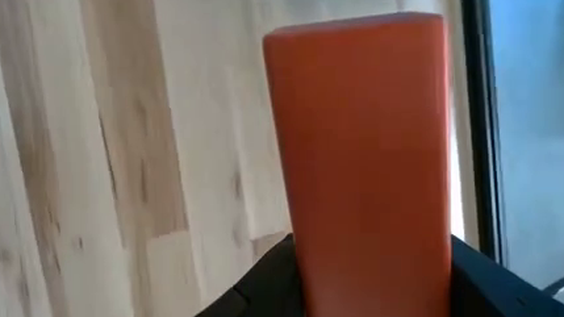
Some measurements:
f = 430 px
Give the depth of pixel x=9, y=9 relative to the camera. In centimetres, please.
25.2 centimetres.

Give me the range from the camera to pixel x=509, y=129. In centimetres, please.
Approximately 187.6 centimetres.

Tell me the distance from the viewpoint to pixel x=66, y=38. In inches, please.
10.4 inches, roughly.

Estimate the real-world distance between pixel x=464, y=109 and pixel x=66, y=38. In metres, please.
0.372 metres

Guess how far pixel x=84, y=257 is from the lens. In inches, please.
Maybe 10.6 inches.

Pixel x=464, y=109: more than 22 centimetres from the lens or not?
Yes

